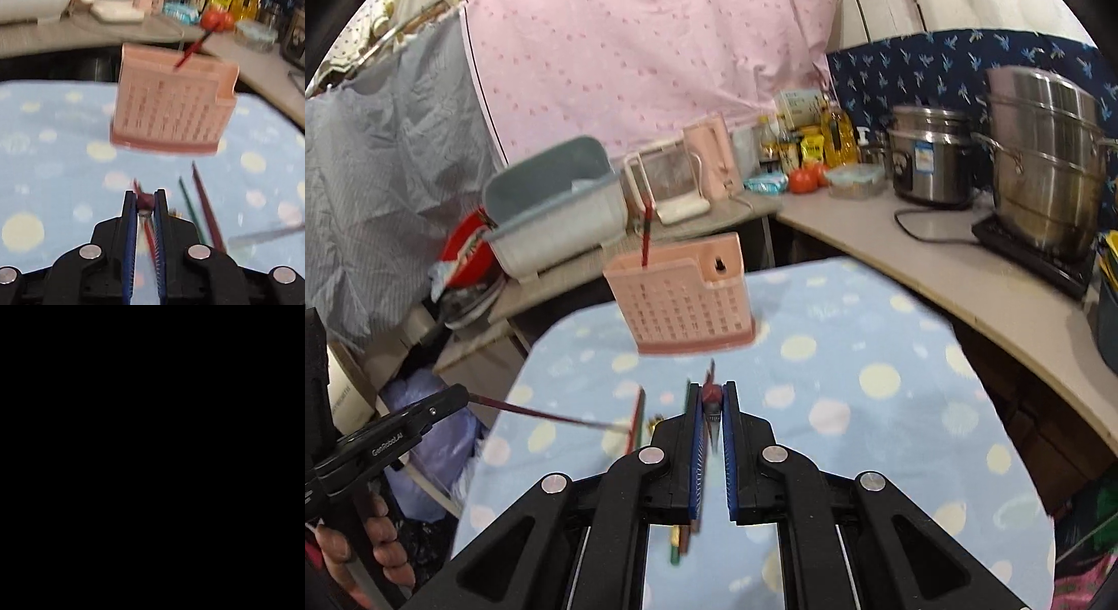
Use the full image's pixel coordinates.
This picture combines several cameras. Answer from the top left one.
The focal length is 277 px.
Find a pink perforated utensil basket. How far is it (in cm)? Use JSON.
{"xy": [171, 113], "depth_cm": 40.2}
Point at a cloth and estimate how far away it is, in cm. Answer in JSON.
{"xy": [200, 216], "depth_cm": 35.1}
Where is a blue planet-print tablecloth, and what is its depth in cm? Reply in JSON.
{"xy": [36, 176], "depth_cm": 35.1}
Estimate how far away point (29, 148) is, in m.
0.389
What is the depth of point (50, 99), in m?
0.502
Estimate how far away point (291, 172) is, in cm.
45.5
